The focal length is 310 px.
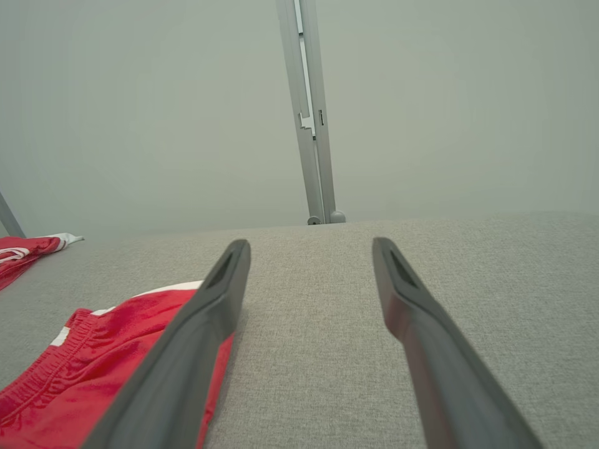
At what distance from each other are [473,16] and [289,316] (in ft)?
2.23

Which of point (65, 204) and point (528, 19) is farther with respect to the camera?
point (65, 204)

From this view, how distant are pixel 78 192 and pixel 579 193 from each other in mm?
1339

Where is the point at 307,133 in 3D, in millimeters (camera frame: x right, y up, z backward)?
(20, 220, -742)

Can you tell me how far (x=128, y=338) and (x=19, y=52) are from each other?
0.93 meters

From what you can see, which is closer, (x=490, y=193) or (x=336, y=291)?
(x=336, y=291)

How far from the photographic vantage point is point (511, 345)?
238 millimetres

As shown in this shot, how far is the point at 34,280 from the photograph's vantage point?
450 millimetres

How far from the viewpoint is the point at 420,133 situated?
0.71 metres

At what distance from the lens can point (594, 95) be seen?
0.61m

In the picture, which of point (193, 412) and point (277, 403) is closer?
point (193, 412)

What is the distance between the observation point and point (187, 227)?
2.963 feet

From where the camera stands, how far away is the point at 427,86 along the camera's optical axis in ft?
2.17

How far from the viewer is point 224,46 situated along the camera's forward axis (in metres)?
0.68

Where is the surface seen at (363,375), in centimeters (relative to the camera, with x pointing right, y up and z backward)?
(4.9, -11.5, -23.4)

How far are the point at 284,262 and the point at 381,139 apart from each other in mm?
472

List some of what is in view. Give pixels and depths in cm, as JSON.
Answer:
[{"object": "strip", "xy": [4, 252], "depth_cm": 50.3}, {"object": "garment", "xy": [88, 374], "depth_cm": 22.6}]

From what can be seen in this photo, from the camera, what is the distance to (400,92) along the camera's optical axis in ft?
2.22
